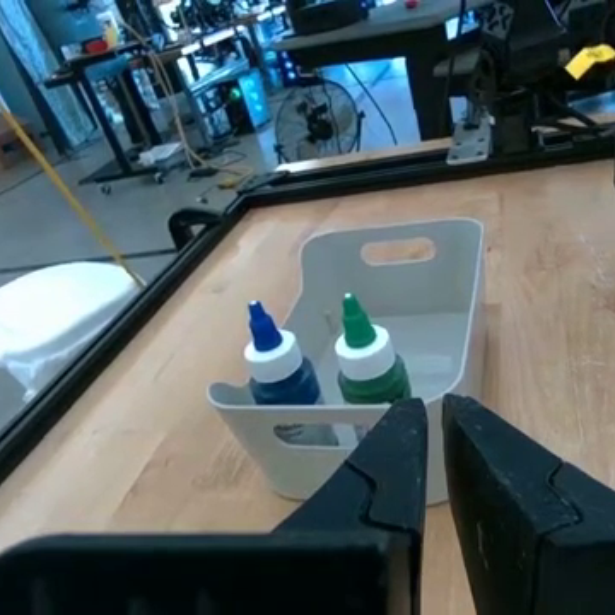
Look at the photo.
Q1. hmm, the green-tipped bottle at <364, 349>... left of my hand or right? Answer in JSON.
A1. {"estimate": "left"}

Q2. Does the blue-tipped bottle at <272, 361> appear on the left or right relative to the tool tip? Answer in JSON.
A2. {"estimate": "left"}

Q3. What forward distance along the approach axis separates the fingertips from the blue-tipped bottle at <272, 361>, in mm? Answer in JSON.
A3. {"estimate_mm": 156}

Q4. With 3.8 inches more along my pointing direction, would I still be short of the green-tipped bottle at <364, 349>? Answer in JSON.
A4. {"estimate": true}

